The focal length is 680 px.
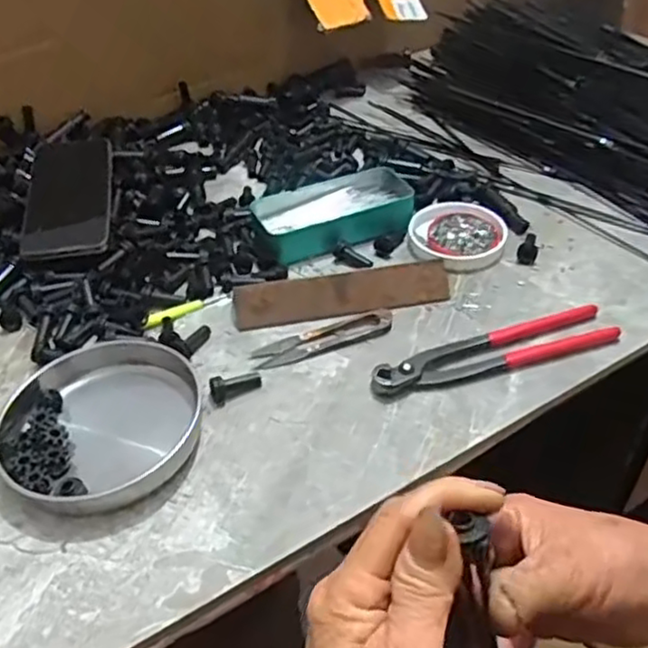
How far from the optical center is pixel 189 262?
632 millimetres

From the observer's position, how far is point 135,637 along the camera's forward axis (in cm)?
38.2

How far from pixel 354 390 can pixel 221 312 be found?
141 mm

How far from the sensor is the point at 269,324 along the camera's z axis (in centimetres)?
57.5

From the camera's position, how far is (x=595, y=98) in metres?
0.765

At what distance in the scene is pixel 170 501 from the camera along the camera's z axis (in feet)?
1.472

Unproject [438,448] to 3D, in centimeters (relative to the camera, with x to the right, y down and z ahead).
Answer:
(7.9, 8.6, 47.3)

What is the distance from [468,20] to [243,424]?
70.5 cm

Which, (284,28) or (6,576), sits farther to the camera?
(284,28)

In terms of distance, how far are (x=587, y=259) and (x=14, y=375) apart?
1.670ft

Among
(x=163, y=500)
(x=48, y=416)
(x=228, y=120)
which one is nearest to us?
(x=163, y=500)

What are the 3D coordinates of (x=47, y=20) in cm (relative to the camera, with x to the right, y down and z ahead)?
(-30.5, -33.5, 75.1)

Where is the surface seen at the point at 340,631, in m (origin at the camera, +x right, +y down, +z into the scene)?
(0.006, 0.113, 0.250)

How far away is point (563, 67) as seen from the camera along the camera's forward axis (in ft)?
2.618

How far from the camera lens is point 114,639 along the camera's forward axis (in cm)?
38.2

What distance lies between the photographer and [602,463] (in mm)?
950

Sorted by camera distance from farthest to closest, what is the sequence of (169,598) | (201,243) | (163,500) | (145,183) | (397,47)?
(397,47), (145,183), (201,243), (163,500), (169,598)

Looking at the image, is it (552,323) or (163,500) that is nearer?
(163,500)

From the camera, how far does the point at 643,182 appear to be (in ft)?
2.249

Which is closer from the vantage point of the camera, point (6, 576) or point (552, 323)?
point (6, 576)

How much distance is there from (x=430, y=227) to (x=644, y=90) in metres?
0.313

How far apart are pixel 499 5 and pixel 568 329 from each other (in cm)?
58.5

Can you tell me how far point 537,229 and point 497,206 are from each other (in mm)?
45
